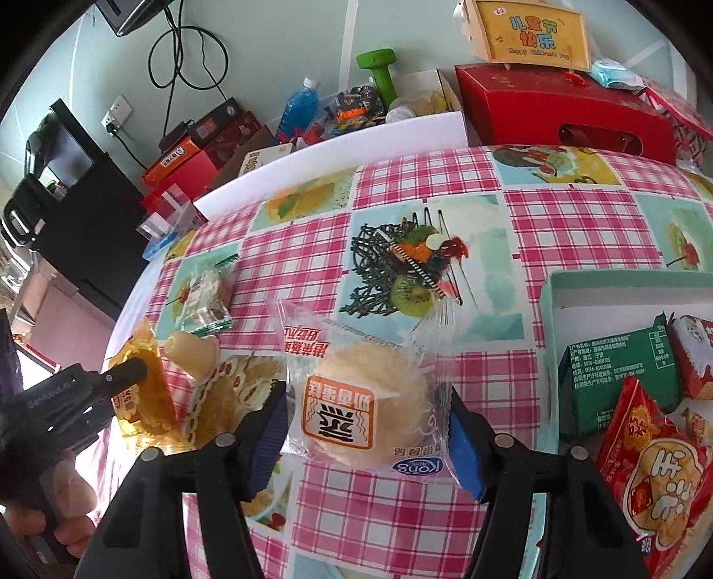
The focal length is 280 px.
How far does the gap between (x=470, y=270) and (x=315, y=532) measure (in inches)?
7.13

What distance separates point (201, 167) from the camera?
41.6 centimetres

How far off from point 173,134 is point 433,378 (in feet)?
2.233

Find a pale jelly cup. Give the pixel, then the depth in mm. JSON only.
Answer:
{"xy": [193, 351], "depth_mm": 189}

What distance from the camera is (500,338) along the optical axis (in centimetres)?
13.6

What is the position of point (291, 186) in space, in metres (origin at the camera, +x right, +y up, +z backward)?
(-0.082, 0.150, -0.290)

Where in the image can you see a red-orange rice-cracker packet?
(655, 480)

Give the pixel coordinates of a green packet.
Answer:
(619, 379)

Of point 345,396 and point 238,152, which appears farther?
point 238,152

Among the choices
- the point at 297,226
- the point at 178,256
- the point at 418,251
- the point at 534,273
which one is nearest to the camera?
the point at 534,273

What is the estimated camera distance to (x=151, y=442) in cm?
15.4

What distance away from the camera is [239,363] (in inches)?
7.62

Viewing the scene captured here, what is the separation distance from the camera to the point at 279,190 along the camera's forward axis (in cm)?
29.6

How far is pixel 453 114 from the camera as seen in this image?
213 millimetres

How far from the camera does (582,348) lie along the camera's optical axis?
0.090 meters

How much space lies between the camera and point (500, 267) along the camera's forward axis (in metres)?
0.155

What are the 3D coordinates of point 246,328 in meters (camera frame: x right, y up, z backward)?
(-0.093, -0.012, -0.208)

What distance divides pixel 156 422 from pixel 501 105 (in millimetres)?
467

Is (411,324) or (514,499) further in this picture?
(411,324)

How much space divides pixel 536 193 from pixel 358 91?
425 mm

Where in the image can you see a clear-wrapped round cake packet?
(361, 401)

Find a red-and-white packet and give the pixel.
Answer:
(690, 356)
